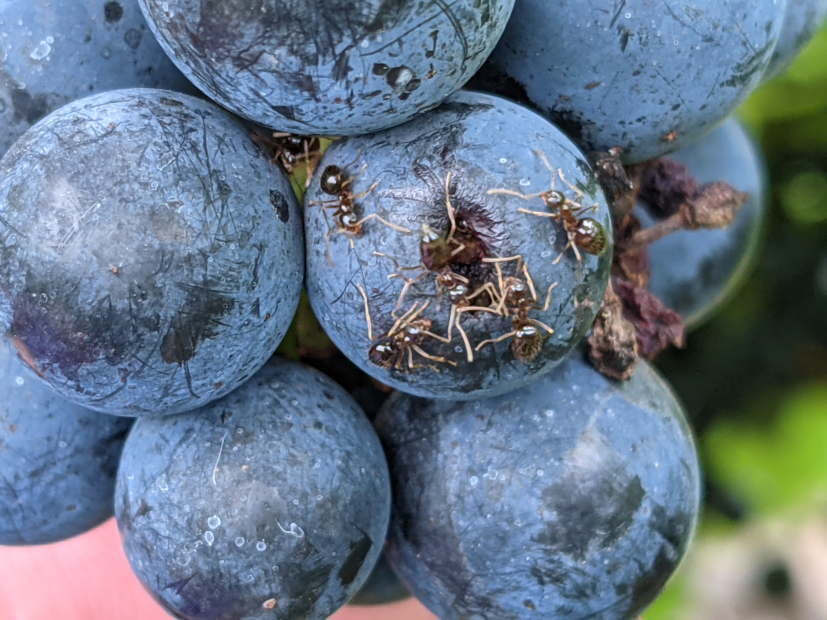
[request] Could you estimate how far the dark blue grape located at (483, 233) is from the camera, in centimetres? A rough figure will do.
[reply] 4 cm.
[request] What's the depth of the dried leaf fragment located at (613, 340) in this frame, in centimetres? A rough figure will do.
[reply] 5 cm.
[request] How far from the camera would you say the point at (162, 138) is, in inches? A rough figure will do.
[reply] 2 in.
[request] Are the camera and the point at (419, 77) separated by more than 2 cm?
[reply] Yes.
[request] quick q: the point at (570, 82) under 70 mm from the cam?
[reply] Yes.
